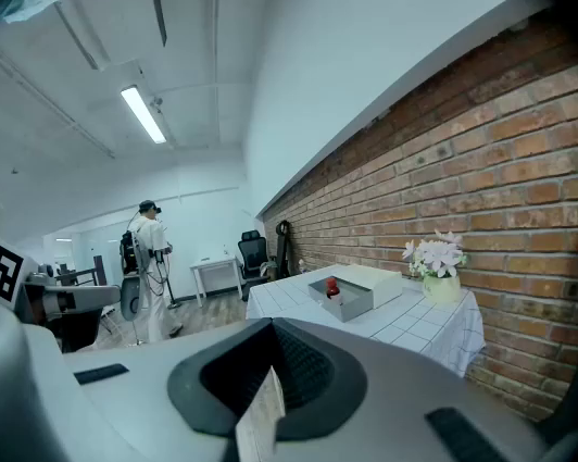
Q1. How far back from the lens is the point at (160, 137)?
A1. Around 2.05 metres

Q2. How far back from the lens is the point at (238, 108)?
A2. Around 2.28 metres

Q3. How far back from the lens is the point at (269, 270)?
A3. Around 1.74 metres

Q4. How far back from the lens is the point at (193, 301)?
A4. Around 2.74 metres

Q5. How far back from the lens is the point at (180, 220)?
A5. Around 2.89 metres

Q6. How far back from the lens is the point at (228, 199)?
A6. Around 3.21 metres

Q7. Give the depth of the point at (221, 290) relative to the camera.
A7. Around 3.01 metres

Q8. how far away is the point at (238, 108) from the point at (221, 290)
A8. Around 3.38 metres

